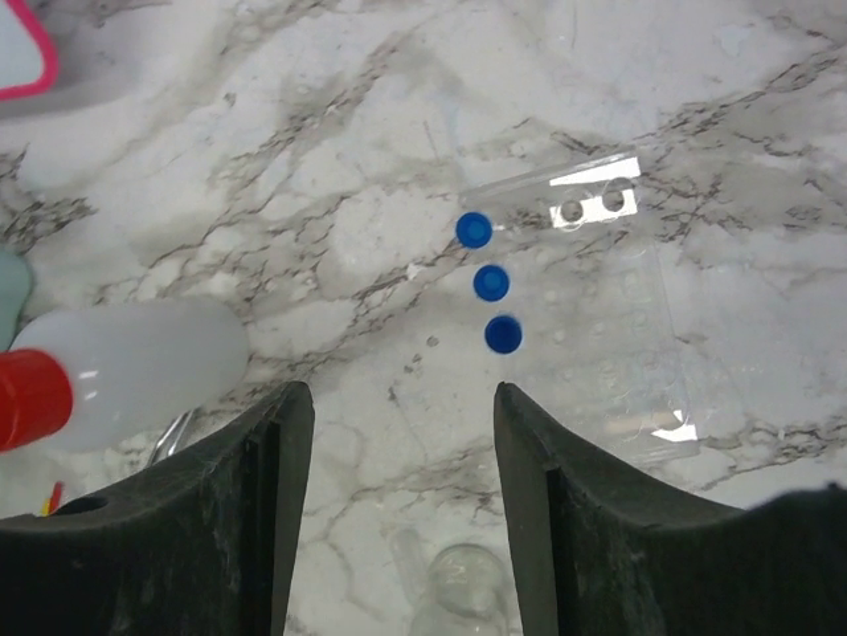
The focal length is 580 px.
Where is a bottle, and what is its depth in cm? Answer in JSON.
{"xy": [103, 370], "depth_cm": 21.4}
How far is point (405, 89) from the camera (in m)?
0.28
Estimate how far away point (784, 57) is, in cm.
24.8
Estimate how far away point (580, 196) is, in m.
0.27
